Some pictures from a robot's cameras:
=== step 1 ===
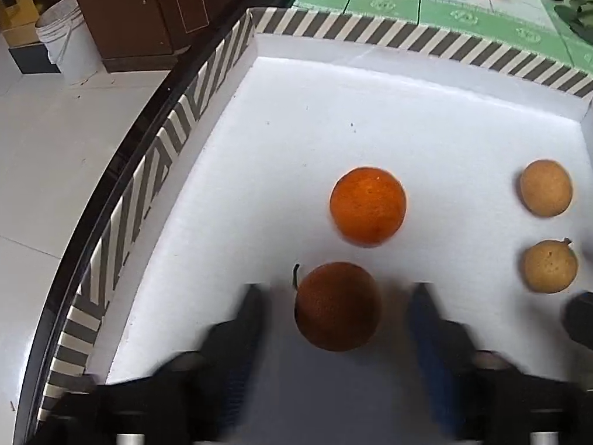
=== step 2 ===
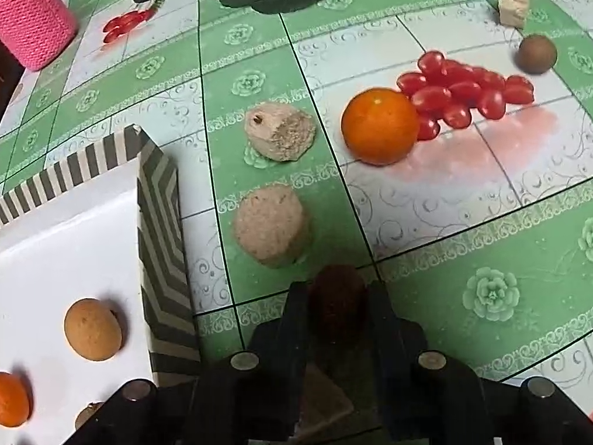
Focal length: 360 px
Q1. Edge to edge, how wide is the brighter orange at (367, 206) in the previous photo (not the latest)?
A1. About 3.0 cm across.

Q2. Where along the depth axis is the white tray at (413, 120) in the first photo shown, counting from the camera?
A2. It's roughly 18.9 cm from the lens.

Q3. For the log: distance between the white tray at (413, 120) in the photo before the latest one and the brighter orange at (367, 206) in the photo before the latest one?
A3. It comes to 7.6 cm.

